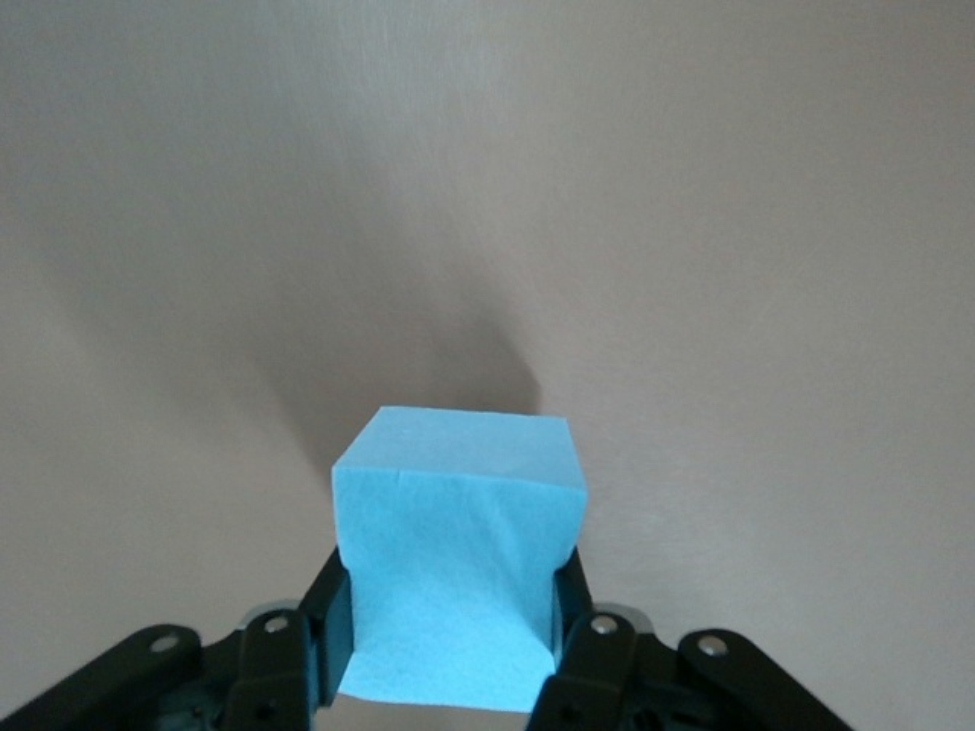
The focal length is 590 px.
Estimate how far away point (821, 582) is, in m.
0.223
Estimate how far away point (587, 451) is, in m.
0.212
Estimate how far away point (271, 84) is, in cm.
19.1
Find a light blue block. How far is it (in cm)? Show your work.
Location: (462, 503)
Endpoints: (342, 551), (561, 565)
Apparent size = √((561 - 342)² + (565 - 551)²) = 219 px
Physical size ≈ 5.0 cm
Depth = focal length × physical size / apparent size = 590 × 5.0 / 219 = 13.5 cm
